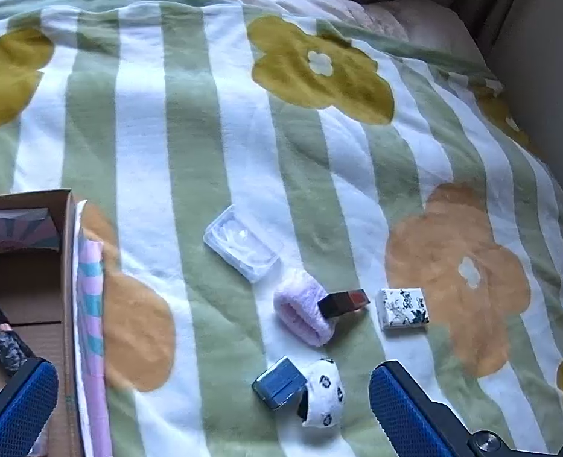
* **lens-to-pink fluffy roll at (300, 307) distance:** 14.6 inches
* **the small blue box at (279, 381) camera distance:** 12.1 inches
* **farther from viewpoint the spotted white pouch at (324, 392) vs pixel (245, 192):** Pixel (245, 192)
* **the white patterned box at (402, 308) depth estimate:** 16.3 inches
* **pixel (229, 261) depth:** 15.4 inches
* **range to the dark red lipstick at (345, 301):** 14.6 inches
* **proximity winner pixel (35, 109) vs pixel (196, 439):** Pixel (196, 439)
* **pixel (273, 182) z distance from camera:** 18.0 inches
